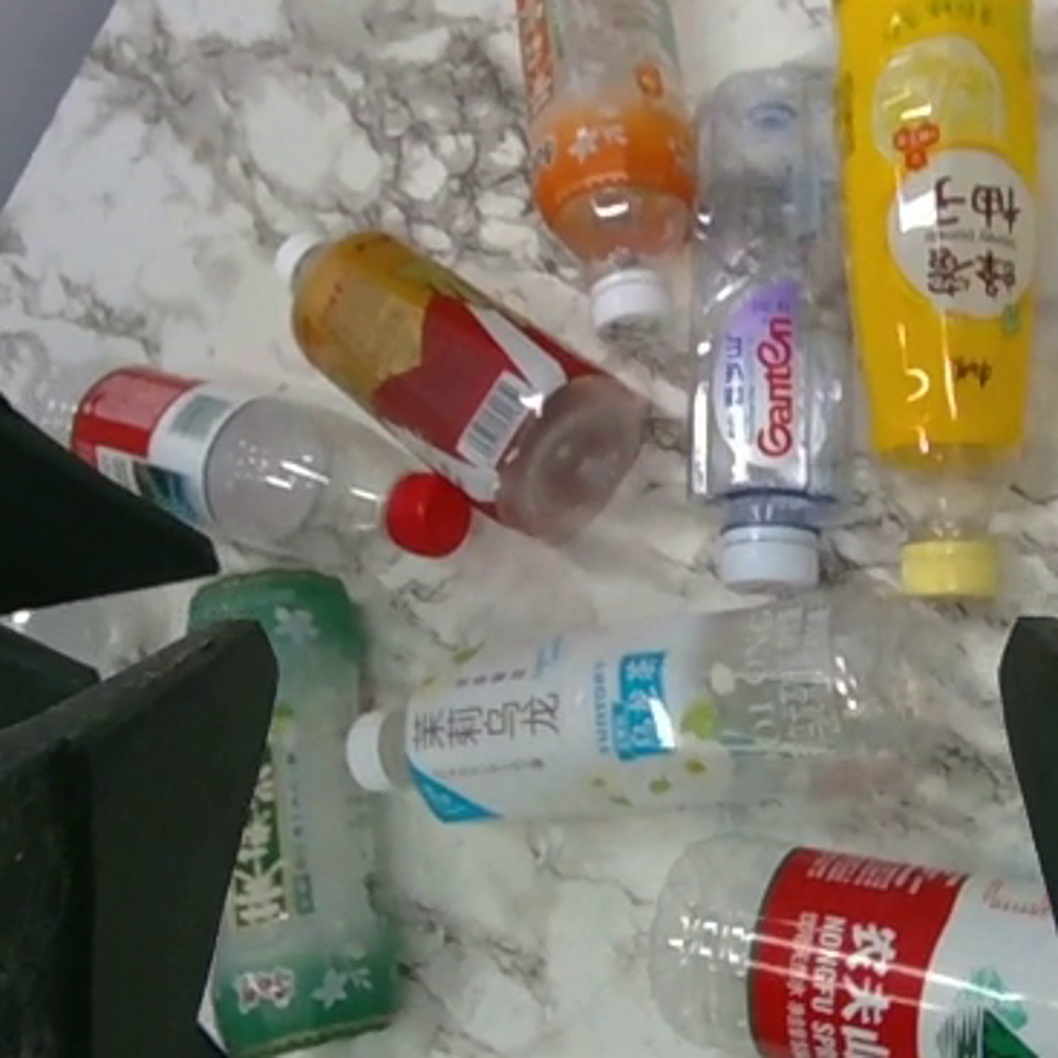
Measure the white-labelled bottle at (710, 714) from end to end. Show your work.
True size ≈ 22.0 cm
Endpoints: (354, 774), (963, 673)
Size in the image = √((963 − 354)² + (774 − 673)²) = 617 px
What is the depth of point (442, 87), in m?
0.581
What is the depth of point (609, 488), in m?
0.481
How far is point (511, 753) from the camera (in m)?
0.406
